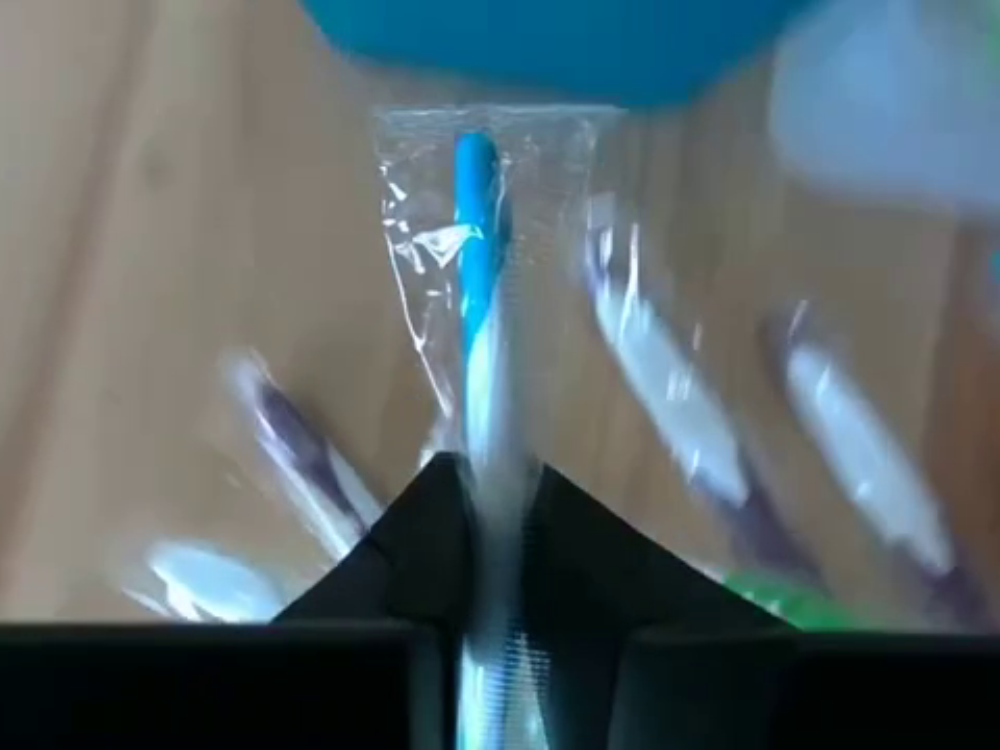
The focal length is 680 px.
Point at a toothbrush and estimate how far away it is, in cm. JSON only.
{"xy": [886, 488], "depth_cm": 15.9}
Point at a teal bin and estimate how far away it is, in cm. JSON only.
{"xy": [636, 53], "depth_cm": 15.8}
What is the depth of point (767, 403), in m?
0.17
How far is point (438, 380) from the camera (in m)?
0.17
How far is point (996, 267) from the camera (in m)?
0.17
